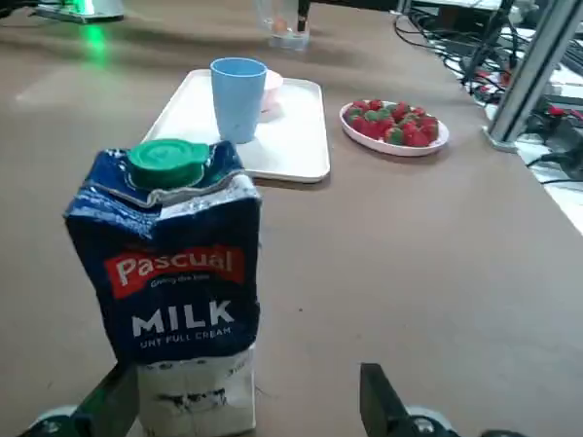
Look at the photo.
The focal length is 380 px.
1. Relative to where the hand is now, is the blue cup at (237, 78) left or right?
For the blue cup at (237, 78), it's left.
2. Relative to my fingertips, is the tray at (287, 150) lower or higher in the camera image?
In the camera image, the tray at (287, 150) appears higher than the fingertips.
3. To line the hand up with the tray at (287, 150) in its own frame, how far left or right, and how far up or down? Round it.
It's 1 inch to the right and 5 inches up in the gripper's frame.
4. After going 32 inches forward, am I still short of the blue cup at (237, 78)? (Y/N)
N
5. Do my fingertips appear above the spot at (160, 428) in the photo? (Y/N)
Y.
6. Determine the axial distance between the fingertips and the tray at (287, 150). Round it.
17 inches ahead.
